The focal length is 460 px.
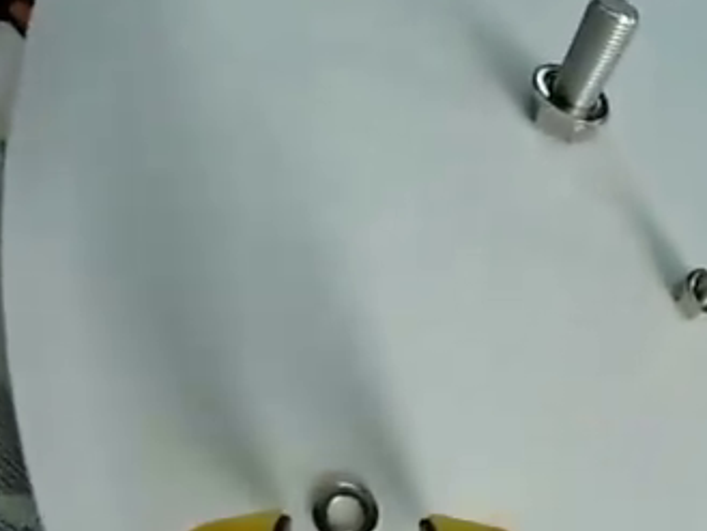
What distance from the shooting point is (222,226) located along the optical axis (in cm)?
15.7

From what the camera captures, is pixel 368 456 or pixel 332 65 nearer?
pixel 368 456

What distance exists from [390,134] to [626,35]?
0.10 metres

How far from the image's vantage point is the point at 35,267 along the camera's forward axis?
0.15 m

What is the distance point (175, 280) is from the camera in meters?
0.15

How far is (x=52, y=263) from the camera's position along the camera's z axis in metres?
0.15

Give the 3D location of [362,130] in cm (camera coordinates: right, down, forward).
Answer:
(0.4, -5.4, 17.6)

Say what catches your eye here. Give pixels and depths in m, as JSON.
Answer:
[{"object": "large bolt", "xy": [589, 67], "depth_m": 0.144}, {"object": "steel washer", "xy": [347, 512], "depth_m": 0.117}]

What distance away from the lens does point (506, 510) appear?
11.7 centimetres

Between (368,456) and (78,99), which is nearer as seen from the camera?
(368,456)

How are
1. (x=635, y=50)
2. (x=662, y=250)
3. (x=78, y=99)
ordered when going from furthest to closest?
(x=635, y=50) → (x=78, y=99) → (x=662, y=250)

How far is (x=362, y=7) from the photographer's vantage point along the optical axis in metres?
0.21

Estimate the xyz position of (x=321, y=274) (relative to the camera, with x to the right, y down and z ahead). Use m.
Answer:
(-0.011, 0.003, 0.149)

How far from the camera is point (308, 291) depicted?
14.7 centimetres

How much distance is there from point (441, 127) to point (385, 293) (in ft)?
0.25

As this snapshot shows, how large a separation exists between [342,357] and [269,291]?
3.3 cm

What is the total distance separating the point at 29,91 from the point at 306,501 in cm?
25.8

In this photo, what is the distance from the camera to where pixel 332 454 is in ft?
0.41
